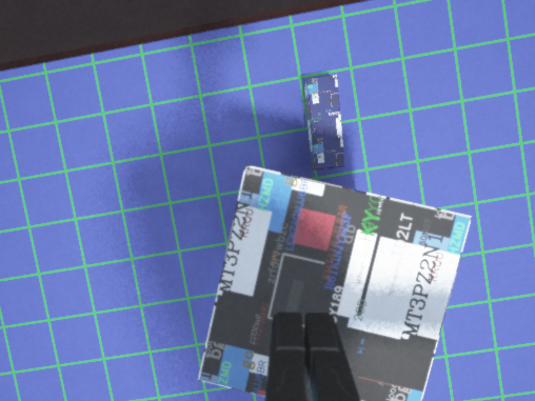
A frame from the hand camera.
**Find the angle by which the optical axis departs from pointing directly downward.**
5 degrees

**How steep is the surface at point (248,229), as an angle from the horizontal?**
0 degrees

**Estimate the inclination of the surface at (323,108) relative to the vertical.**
90 degrees

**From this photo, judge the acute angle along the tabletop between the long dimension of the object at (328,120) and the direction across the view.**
84 degrees

